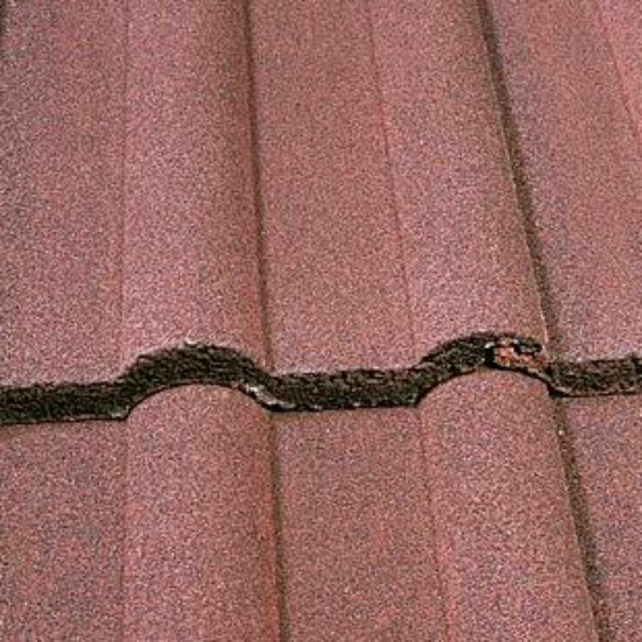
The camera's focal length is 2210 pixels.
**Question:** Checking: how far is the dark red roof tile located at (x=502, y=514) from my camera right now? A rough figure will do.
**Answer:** 106 cm

